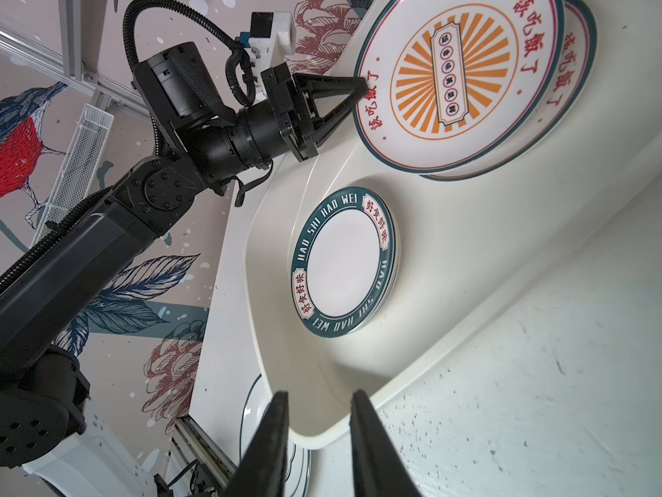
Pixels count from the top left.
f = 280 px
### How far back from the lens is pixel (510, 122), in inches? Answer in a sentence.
Measured from the camera, pixel (510, 122) is 9.6 in away.

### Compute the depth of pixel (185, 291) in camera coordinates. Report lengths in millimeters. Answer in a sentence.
Pixel (185, 291) has a depth from the camera of 768 mm.

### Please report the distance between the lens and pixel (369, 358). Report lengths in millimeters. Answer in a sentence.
In this image, the depth of pixel (369, 358) is roughly 323 mm.

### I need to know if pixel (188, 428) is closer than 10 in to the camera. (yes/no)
no

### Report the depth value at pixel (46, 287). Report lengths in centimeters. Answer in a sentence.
In camera coordinates, pixel (46, 287) has a depth of 23.7 cm.

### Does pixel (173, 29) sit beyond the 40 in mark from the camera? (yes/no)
no

